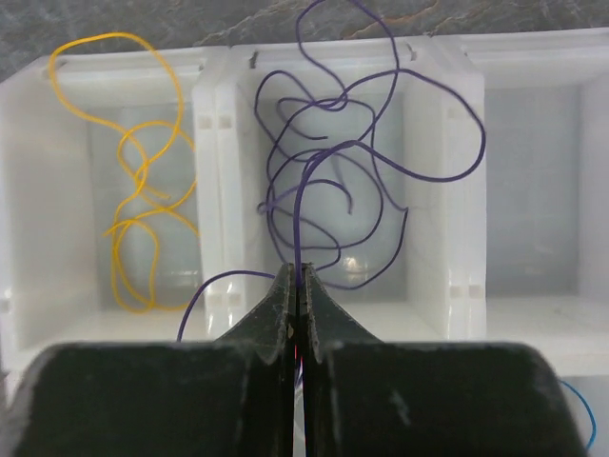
Depth estimate for point (519,79), please.
Options: 9.3 inches | 4.7 inches | 6.6 inches
Answer:
9.3 inches
Measure the straight-line distance from point (547,129) to point (451,440).
Options: 53.5 inches | 11.2 inches | 117.0 inches | 24.4 inches
Answer:
11.2 inches
what depth is point (451,440) at
Answer in inches.
Answer:
1.2 inches.
What is the depth value of point (284,431)?
Options: 0.9 inches | 2.6 inches | 1.5 inches
Answer:
2.6 inches
Please compare point (547,129) and point (243,307) and say which is nearer to the camera.
Options: point (243,307) | point (547,129)
Answer:
point (243,307)
Compute the depth of point (225,152) in camera coordinates.
Options: 14.7 inches | 7.2 inches
Answer:
7.2 inches
Give me the depth of point (235,161).
Options: 7.2 inches | 4.5 inches
Answer:
7.2 inches
